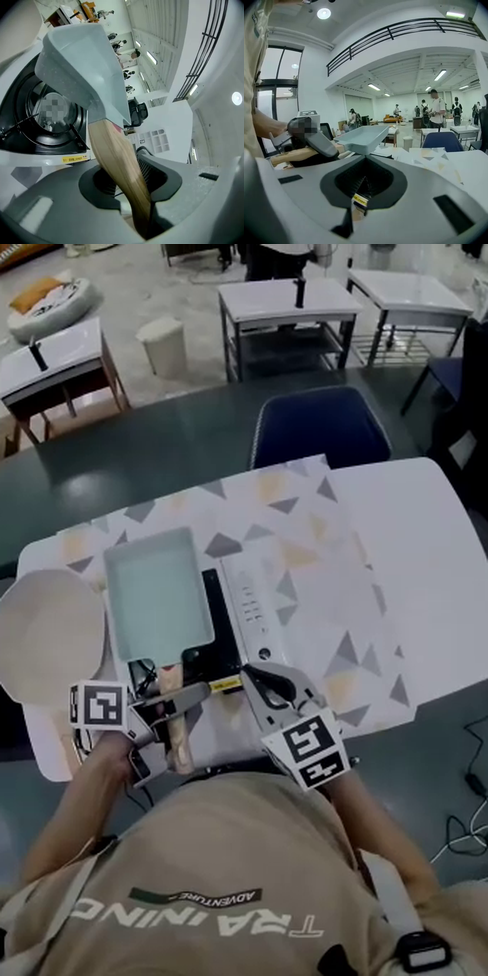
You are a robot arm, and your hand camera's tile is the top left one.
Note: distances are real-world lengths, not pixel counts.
**Measure how far point column 175, row 143 and point column 150, row 133 are from each other.**
That's roughly 1.21m.

**Estimate depth: point column 175, row 143.**
Somewhere near 2.46m.

**Of point column 150, row 133 and point column 172, row 71, which lies nearer to the camera?**
Point column 172, row 71 is in front.

**Find the depth of point column 167, row 123.**
That's 2.78m.

**What's the range from the camera to point column 175, row 101?**
About 2.99m from the camera.

**Which object has the greater depth, point column 82, row 154 or point column 169, row 108?**
Point column 169, row 108 lies farther out.

